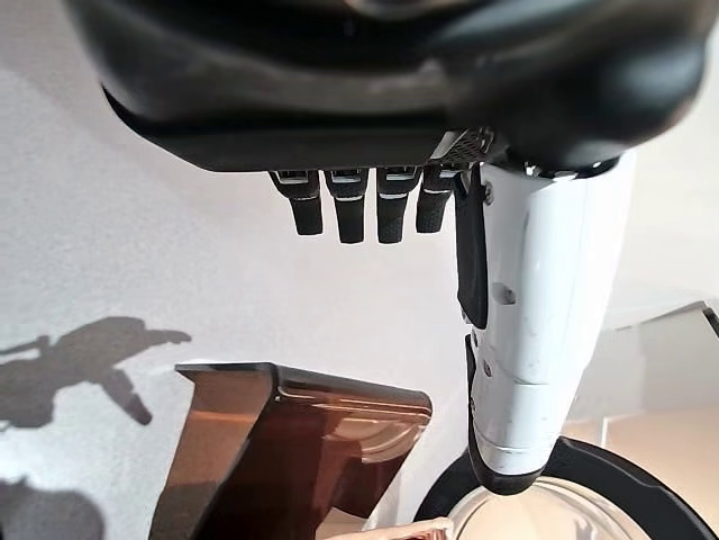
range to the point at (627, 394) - 99.3 centimetres.
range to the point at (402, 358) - 104.1 centimetres.
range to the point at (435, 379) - 111.2 centimetres.
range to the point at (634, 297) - 139.6 centimetres.
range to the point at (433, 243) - 135.4 centimetres.
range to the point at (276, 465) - 41.9 centimetres.
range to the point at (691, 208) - 126.1 centimetres.
